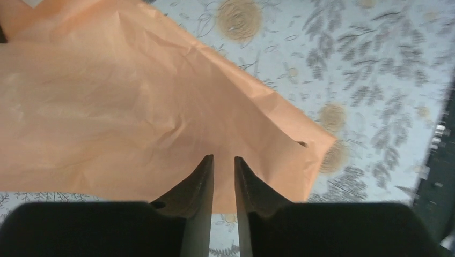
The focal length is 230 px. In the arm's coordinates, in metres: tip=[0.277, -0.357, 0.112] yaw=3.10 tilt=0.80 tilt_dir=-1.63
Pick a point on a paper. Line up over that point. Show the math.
Paper: at (127, 101)
Going straight down, the gripper lands at: (225, 142)
Error right in the image ≈ -0.100 m
Error up in the image ≈ 0.043 m
Image right, in the arm's axes = (cos(yaw), sin(yaw)) = (cos(3.10), sin(3.10)) = (-0.999, 0.042)
Image up, in the arm's axes = (-sin(yaw), cos(yaw)) = (-0.042, -0.999)
Move = error right × image right + error up × image up = -0.100 × (-0.999, 0.042) + 0.043 × (-0.042, -0.999) = (0.098, -0.047) m
Target = tip + move = (0.277, -0.357) + (0.098, -0.047) = (0.375, -0.404) m
Length of the move = √(0.098² + (-0.047)²) = 0.109 m
Lined up before moving (within 0.02 m)? 0.109 ≥ 0.02, so no
